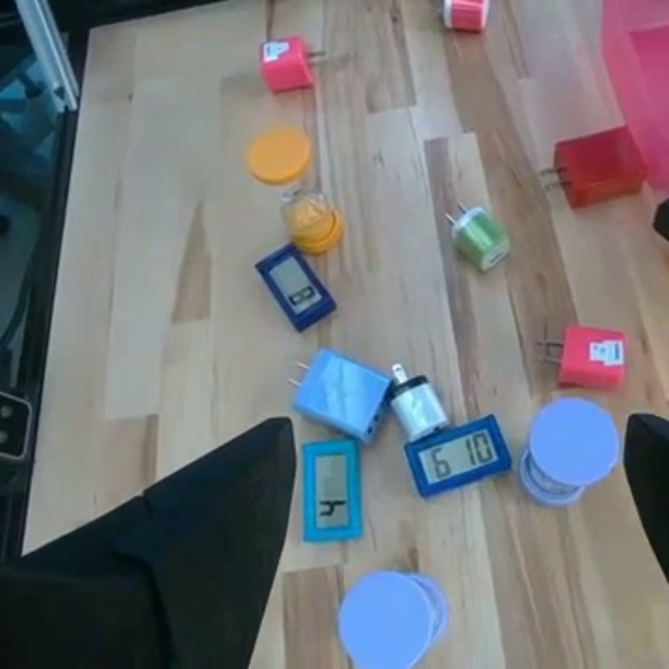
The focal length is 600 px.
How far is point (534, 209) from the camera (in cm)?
46.5
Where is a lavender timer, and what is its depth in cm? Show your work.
Position in the image: (571, 458)
Edge pixels: (536, 416), (593, 482)
Size in pixels = √((593 − 536)² + (482 − 416)²) = 87 px
Physical size ≈ 4.1 cm
Depth = focal length × physical size / size in pixels = 600 × 4.1 / 87 = 28.3 cm
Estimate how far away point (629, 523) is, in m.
0.371
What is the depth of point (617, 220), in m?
0.452
